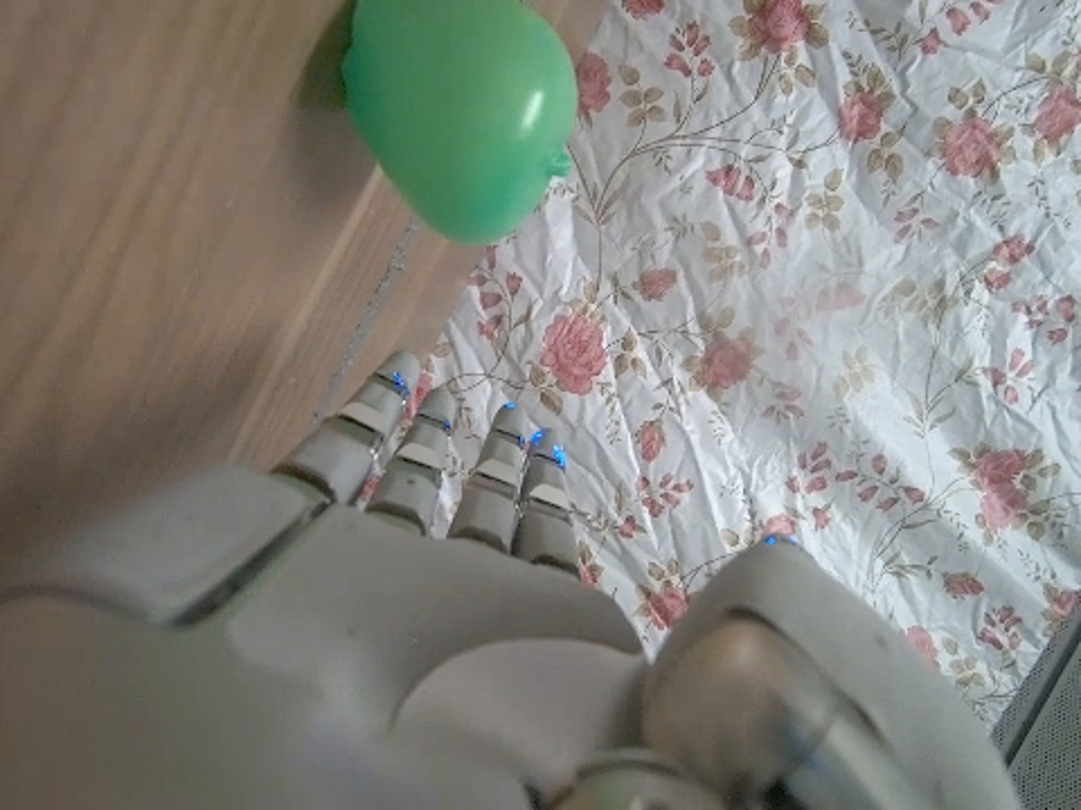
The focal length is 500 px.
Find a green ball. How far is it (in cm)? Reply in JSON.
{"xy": [460, 77], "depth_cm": 14.8}
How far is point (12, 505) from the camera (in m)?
0.13
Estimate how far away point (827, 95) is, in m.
0.54
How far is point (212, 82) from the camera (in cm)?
12.2
